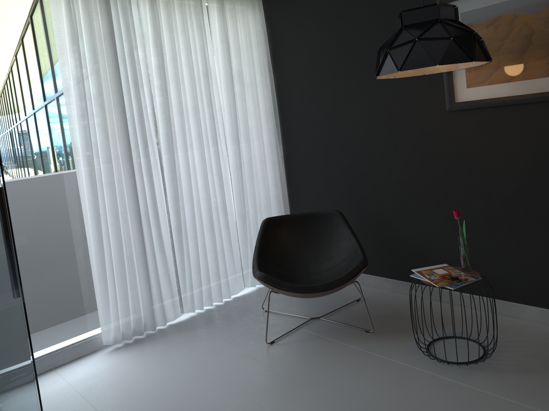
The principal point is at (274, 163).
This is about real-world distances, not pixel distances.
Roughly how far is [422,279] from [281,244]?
119 centimetres

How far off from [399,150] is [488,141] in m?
0.64

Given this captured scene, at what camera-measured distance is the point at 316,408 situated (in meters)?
2.29

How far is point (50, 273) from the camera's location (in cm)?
308

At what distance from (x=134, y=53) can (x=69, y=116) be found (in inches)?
24.9

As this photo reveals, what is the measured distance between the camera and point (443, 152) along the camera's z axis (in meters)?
3.16

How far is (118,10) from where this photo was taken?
10.7 feet

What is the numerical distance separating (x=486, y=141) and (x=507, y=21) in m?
0.72

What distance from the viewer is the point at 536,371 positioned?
7.79 ft

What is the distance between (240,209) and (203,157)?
0.58 m

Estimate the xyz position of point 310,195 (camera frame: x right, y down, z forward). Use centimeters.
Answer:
(31, 28, 414)

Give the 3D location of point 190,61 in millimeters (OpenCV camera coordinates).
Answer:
(-647, -783, 3627)

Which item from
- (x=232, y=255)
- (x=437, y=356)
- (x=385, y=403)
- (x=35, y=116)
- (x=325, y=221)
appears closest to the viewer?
(x=385, y=403)

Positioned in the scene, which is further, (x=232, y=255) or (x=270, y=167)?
(x=270, y=167)

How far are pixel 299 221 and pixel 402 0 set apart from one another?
1.74m

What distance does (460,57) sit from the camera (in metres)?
2.25

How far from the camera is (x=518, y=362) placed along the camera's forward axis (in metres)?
2.47

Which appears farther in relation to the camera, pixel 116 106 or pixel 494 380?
pixel 116 106

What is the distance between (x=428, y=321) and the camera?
10.0 feet

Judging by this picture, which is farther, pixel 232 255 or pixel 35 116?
pixel 232 255

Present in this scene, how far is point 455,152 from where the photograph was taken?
3.10m

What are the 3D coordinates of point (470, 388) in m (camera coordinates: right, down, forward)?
(0.95, 1.10, 2.30)

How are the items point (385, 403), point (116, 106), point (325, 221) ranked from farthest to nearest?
point (325, 221) > point (116, 106) > point (385, 403)
